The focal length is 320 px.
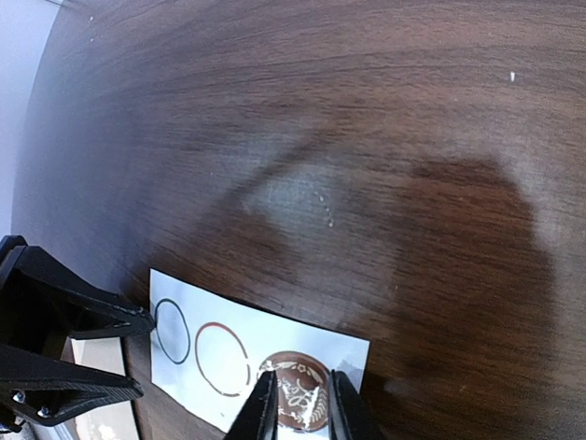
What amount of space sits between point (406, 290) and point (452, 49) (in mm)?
73

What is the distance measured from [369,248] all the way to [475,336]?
41 mm

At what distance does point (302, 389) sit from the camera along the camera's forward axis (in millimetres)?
99

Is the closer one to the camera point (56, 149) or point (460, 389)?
point (460, 389)

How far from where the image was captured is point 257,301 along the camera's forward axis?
0.113 meters

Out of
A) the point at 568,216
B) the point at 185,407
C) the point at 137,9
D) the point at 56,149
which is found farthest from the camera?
the point at 56,149

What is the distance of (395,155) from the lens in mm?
88

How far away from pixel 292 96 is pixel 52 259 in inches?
5.62

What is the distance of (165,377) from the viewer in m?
0.143

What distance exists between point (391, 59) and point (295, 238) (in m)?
0.067

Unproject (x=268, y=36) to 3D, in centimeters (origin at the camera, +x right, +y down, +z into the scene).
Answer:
(-1.0, -7.5, 11.5)

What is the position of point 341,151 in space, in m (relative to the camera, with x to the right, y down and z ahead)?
(0.015, -0.021, 0.097)

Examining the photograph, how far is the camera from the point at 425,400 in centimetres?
7.9

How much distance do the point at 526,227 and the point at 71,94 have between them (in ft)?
1.230

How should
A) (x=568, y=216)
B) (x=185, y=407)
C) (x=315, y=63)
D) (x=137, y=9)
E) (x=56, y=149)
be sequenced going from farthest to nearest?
(x=56, y=149) → (x=137, y=9) → (x=185, y=407) → (x=315, y=63) → (x=568, y=216)

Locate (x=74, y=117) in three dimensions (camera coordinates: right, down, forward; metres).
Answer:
(-0.209, -0.097, 0.241)

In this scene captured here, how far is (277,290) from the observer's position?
108 mm

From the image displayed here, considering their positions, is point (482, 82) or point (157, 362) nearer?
point (482, 82)

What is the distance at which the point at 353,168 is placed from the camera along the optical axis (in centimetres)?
9.5

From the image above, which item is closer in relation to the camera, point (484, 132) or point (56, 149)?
point (484, 132)

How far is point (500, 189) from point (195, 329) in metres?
0.126

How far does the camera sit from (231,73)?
0.410ft

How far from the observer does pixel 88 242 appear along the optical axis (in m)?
0.200
